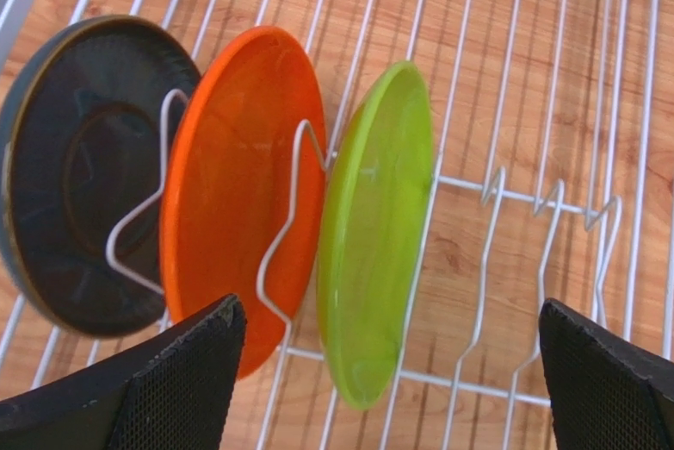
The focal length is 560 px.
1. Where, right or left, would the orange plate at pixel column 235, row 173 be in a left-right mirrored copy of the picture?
right
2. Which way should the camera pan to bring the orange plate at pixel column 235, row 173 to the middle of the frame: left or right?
left
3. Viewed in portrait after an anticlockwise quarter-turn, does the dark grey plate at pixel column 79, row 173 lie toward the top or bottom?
bottom
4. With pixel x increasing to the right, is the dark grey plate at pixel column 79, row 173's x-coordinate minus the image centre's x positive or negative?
negative
